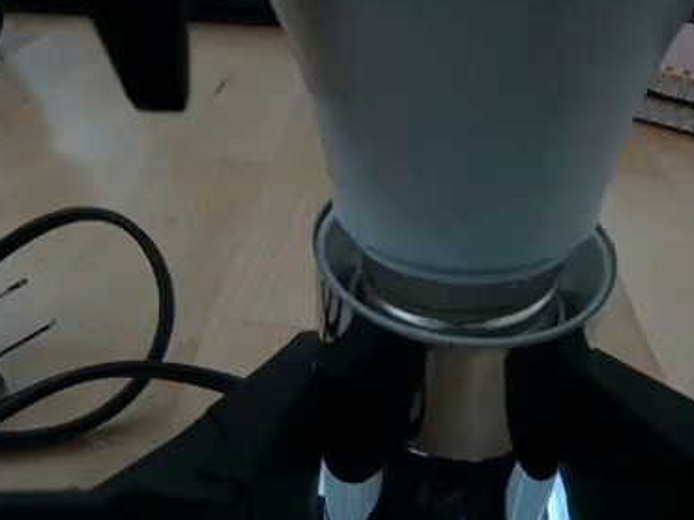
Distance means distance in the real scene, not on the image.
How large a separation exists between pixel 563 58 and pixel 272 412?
51mm

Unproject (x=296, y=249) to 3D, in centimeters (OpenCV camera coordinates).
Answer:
(-1.7, -0.4, 20.8)

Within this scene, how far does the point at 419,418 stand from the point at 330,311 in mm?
20

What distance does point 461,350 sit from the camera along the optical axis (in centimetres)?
7.8

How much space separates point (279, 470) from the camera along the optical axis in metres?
0.070

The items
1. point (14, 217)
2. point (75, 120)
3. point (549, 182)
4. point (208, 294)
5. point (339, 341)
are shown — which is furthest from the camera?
point (75, 120)

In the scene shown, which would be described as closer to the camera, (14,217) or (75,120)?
(14,217)

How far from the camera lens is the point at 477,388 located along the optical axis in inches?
3.21

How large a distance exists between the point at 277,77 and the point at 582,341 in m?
0.276

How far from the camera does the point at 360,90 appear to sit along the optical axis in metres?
0.060

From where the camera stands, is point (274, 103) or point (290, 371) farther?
point (274, 103)

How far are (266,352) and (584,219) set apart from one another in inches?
4.51

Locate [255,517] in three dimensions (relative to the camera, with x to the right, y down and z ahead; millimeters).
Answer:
(-9, 26, 63)

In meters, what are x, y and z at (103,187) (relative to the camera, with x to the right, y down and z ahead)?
(-0.093, -0.028, 0.237)

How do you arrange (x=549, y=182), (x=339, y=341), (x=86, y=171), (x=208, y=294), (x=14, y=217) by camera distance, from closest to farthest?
(x=549, y=182), (x=339, y=341), (x=208, y=294), (x=14, y=217), (x=86, y=171)

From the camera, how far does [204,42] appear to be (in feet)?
1.209

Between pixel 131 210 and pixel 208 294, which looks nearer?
pixel 208 294

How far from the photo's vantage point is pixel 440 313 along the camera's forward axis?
0.078 m

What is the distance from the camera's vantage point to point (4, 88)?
30.8cm

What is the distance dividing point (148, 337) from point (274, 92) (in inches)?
6.91

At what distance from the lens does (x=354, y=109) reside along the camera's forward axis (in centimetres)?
6.3

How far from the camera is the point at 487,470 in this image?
89 mm

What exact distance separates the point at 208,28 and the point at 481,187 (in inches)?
14.43
